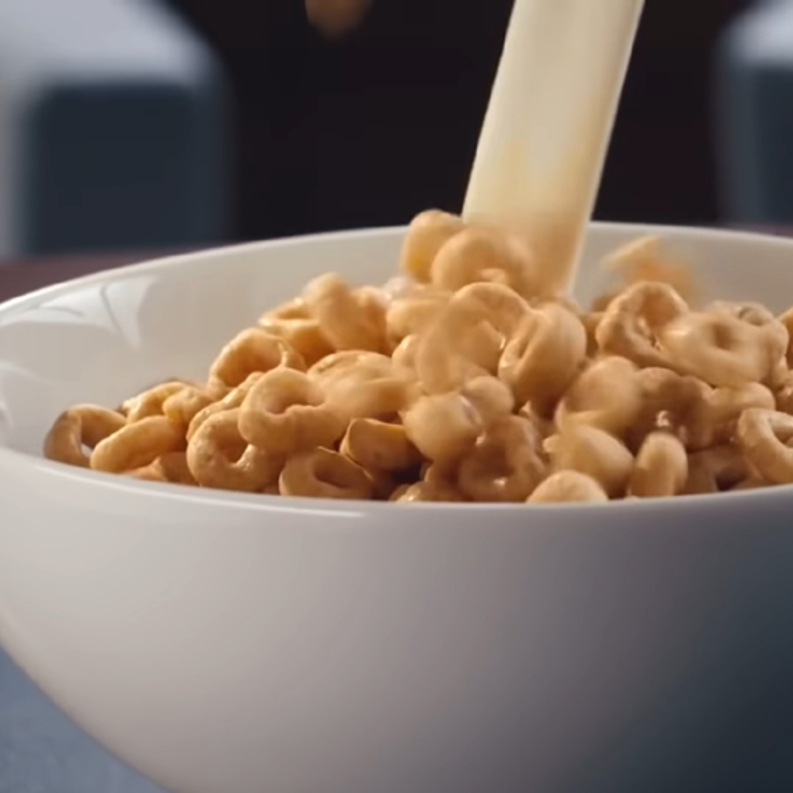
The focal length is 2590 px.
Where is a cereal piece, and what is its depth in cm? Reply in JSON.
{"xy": [468, 336], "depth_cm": 27.6}
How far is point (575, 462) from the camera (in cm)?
25.7
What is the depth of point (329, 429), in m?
0.271
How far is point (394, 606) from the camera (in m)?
0.232
